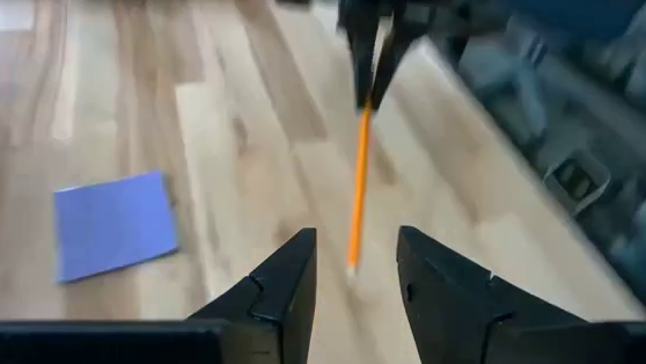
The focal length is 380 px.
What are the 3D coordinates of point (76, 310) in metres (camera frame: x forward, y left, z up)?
(0.238, 0.156, -0.081)

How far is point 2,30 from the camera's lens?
1.293ft

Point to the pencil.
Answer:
(359, 190)

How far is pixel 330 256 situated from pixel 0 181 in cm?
25.9

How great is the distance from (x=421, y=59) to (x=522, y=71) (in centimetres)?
161.9

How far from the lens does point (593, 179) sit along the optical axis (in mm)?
312

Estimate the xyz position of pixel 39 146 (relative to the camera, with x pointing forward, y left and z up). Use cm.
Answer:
(31.1, 23.5, 2.9)

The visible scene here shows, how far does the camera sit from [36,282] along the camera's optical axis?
0.245 metres

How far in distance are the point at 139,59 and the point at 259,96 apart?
0.136m

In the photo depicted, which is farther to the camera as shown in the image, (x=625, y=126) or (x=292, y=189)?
(x=625, y=126)

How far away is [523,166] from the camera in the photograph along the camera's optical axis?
1.233 feet

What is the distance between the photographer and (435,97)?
424mm

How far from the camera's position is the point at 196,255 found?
0.891ft

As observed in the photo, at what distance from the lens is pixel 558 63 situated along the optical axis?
80.94 inches

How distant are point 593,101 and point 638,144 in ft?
0.988

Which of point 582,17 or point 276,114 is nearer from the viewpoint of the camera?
point 276,114

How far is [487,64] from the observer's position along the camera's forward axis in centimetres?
178.8

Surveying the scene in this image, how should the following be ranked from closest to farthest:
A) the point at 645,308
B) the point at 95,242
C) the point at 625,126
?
the point at 95,242
the point at 645,308
the point at 625,126
